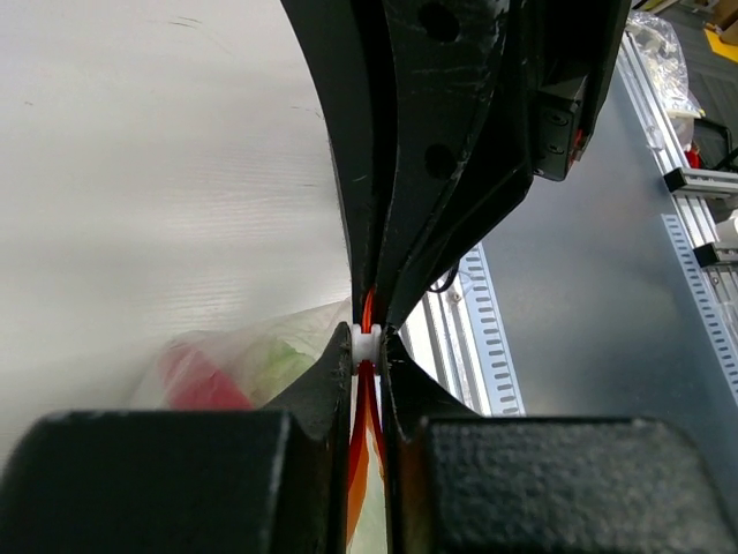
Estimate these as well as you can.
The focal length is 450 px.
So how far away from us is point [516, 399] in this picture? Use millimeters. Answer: 436 mm.
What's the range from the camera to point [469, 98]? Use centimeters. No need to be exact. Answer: 10 cm.
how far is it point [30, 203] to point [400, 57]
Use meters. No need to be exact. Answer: 0.35 m.
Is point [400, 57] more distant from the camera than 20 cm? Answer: No.
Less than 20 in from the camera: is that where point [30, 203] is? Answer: Yes.
